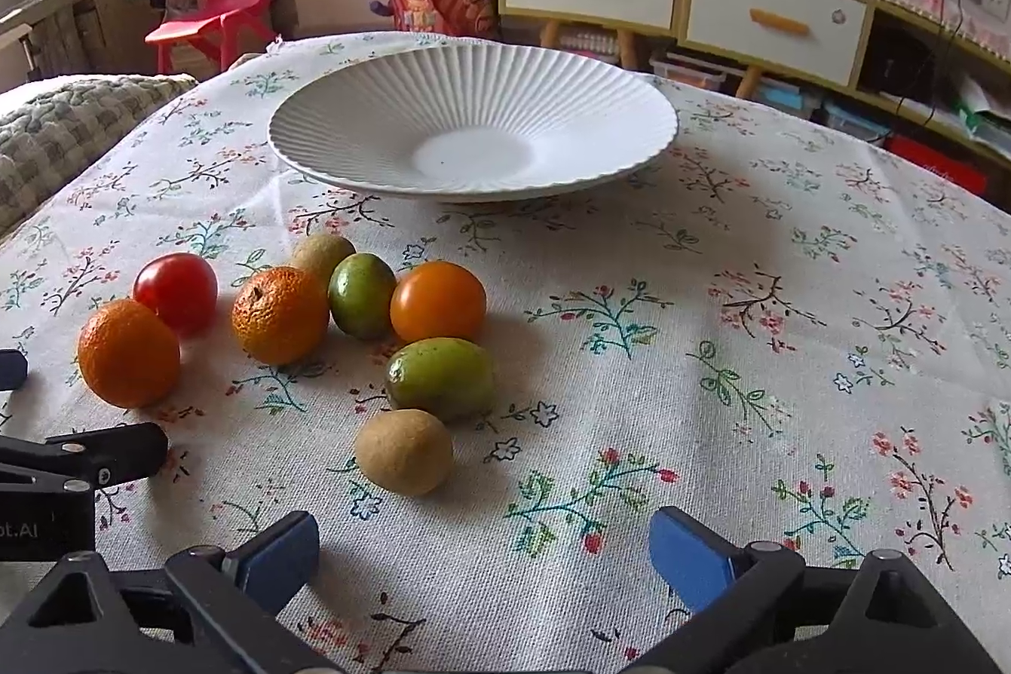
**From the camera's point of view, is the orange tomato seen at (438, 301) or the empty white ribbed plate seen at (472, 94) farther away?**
The empty white ribbed plate.

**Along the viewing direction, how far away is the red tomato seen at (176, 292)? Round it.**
8 inches.

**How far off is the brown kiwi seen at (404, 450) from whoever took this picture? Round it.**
6 inches.

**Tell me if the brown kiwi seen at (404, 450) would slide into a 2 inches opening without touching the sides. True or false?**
True.

